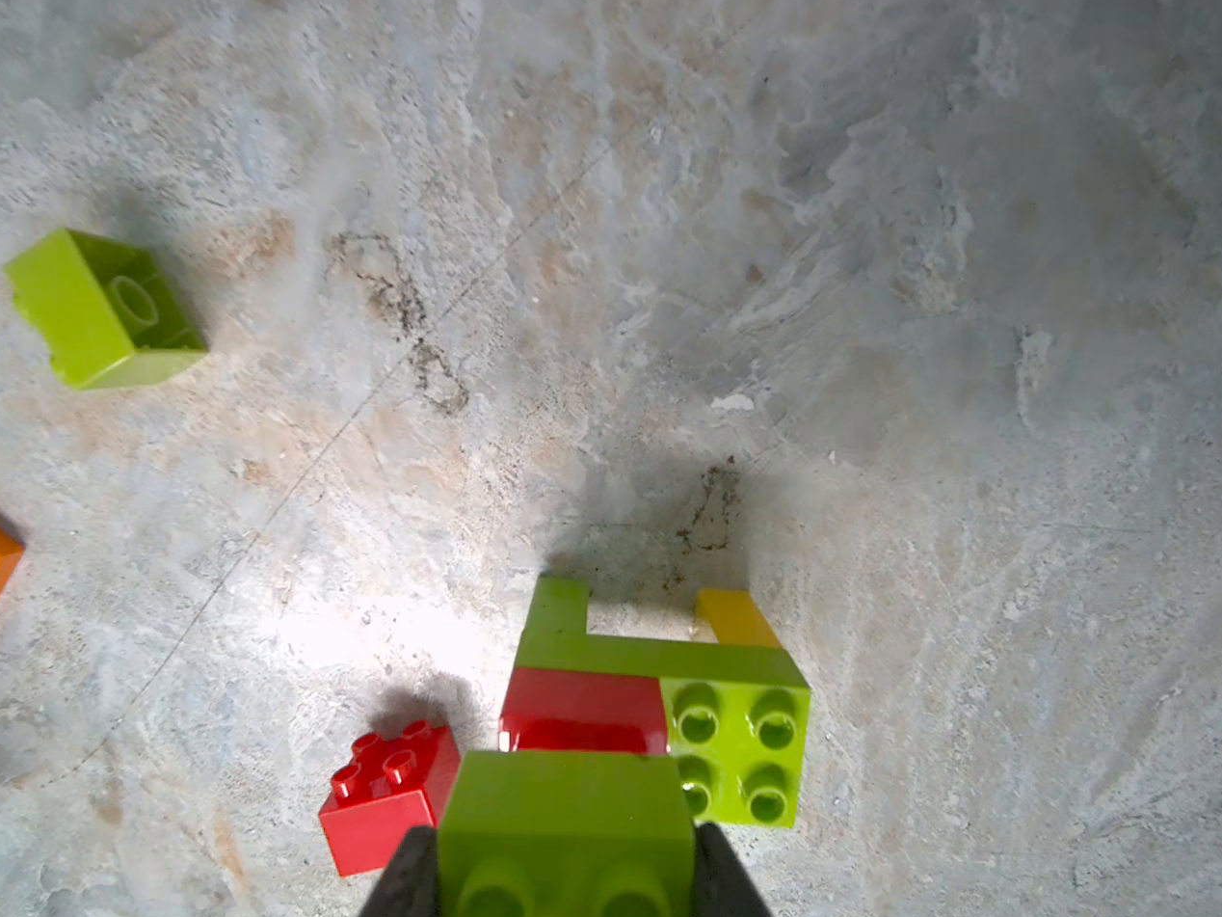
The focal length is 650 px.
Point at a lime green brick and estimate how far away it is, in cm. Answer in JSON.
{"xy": [564, 831], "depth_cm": 8.0}
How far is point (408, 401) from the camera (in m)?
0.189
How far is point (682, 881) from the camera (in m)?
0.079
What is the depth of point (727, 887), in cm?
7.9
